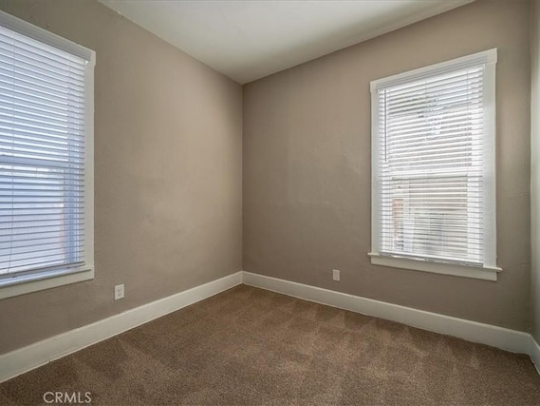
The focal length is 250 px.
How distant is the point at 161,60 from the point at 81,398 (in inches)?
107

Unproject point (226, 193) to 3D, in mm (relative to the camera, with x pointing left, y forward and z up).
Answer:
(566, 3193, 123)

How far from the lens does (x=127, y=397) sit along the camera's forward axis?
141 cm

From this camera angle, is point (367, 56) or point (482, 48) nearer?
point (482, 48)

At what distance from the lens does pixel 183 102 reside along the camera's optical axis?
263 cm

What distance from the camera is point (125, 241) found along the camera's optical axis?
2148mm

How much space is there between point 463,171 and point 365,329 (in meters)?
1.55

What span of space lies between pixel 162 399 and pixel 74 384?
60 cm

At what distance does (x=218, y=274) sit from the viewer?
3.07m

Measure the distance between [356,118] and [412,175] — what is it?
2.59 ft

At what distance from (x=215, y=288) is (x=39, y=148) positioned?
2.14 metres

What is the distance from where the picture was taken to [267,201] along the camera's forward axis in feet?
10.5

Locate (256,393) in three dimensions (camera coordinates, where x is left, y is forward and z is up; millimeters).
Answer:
(79, 1462, -1120)

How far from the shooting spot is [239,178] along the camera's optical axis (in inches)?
134

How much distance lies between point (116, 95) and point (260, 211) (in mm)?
1958

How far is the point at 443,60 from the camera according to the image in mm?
2105

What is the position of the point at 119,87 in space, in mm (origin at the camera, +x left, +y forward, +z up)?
(1279, 2082, 973)

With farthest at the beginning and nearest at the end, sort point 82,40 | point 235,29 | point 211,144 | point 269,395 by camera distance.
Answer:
point 211,144, point 235,29, point 82,40, point 269,395

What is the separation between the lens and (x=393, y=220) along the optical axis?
92.3 inches

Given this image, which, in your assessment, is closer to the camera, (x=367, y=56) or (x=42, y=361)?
(x=42, y=361)

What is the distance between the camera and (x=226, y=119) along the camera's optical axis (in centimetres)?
317

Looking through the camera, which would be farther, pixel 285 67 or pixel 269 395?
pixel 285 67

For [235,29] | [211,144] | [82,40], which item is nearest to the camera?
[82,40]
